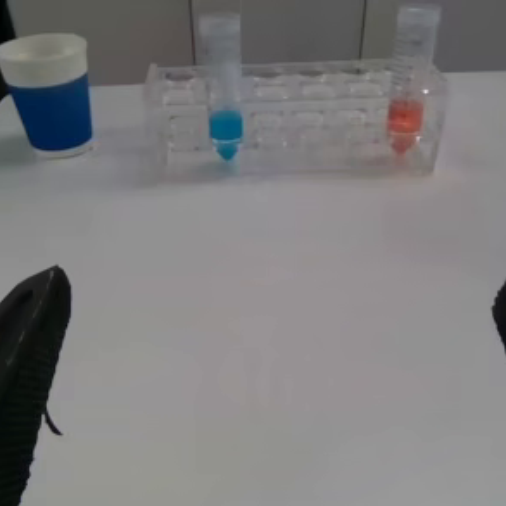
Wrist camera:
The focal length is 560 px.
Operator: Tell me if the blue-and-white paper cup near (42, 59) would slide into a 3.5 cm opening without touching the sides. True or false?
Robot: False.
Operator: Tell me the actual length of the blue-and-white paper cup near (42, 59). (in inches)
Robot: Roughly 4.2 in.
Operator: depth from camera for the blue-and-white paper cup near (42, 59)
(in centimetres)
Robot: Depth: 44.9 cm.
